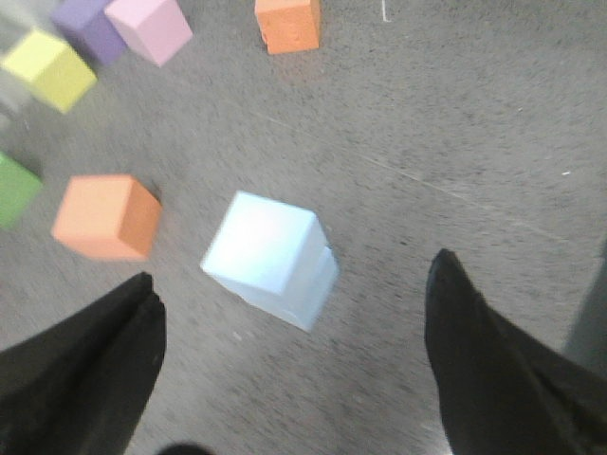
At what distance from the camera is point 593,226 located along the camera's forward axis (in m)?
0.38

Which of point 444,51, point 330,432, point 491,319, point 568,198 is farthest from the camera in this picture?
point 444,51

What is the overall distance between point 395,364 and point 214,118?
0.32 metres

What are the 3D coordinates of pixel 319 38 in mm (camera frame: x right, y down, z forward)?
(17, -188, 523)

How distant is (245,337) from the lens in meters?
0.40

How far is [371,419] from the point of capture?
352 millimetres

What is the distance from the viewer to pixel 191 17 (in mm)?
592

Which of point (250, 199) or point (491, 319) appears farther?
point (250, 199)

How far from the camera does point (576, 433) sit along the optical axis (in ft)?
0.21

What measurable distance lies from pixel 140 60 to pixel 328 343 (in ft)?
1.36

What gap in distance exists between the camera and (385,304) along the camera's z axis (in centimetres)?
38.7

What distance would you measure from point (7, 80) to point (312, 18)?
1.179 ft

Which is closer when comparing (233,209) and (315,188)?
(233,209)

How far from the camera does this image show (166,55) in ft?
1.84

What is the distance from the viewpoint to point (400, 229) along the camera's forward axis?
0.41 meters

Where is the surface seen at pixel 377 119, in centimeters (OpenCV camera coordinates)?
(7.3, -8.7, 47.0)

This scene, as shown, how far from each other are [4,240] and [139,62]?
0.25m

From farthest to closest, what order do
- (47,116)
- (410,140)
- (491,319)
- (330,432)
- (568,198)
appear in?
(47,116) → (410,140) → (568,198) → (330,432) → (491,319)

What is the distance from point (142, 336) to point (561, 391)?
77 millimetres

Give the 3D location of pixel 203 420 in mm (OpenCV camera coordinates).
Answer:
(-80, 171, 374)

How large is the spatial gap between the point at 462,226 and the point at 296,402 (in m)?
0.20

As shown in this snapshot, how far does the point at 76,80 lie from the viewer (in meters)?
0.55

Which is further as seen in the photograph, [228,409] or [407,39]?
[407,39]
